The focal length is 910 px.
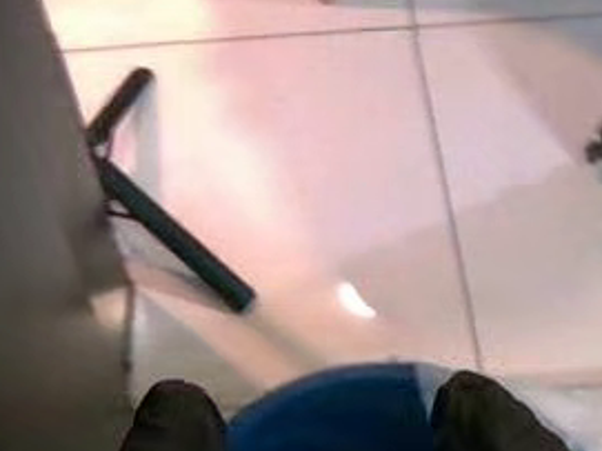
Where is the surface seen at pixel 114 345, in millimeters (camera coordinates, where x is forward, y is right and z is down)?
(775, -162, 105)

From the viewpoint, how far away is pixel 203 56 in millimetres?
1066

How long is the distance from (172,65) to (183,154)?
5.30 inches

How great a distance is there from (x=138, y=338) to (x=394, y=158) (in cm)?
33.7

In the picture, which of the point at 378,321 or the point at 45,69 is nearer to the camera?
the point at 45,69

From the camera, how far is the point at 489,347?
2.810ft

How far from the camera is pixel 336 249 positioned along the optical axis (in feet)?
3.009

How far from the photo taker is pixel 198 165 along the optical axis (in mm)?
974

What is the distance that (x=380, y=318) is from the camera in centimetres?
87.3

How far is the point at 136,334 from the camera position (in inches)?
33.92

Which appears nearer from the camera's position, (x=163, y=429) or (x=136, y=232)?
(x=163, y=429)

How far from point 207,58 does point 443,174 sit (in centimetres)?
31.0

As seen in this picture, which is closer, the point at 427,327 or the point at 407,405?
the point at 407,405

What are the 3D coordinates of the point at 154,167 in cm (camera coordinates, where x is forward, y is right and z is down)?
(97.3, -15.7, -6.1)

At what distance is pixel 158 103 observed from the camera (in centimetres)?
102.5

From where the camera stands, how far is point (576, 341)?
33.94 inches

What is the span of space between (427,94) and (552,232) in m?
0.218

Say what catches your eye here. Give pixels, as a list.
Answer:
- bin [312,443]
